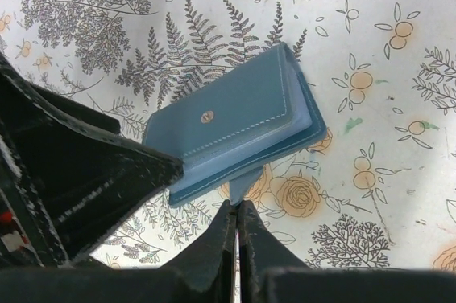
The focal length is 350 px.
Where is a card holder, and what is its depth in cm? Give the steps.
Position in the image: (247, 120)
Endpoints: (182, 159), (308, 88)
Size in pixels = √((308 − 182)² + (159 − 88)²) = 145 px
Real size ≈ 8.2 cm
Distance = focal length × real size / size in pixels = 350 × 8.2 / 145 = 19.8 cm
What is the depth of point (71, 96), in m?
0.307
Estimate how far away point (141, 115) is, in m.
0.277
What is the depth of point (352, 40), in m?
0.214
